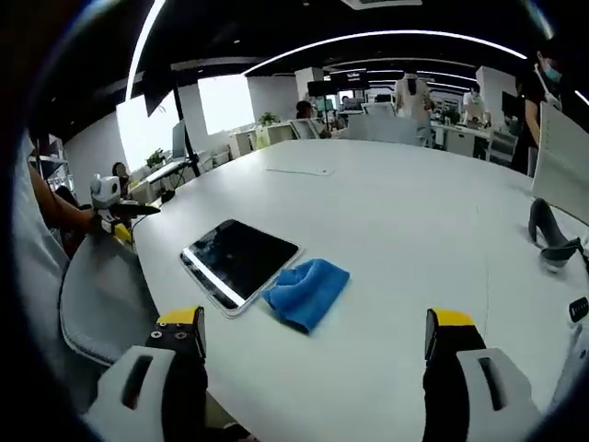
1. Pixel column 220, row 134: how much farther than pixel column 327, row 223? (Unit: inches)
Pixel column 220, row 134 is farther by 152.6 inches.
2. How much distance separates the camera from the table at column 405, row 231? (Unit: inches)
It's about 13.0 inches away.
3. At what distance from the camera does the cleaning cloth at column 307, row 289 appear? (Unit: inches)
That's 8.9 inches.
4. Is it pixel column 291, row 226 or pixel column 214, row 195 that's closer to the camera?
Going with pixel column 291, row 226.
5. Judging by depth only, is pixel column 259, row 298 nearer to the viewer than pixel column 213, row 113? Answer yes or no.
Yes
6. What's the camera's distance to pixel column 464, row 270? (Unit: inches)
Depth: 8.9 inches.
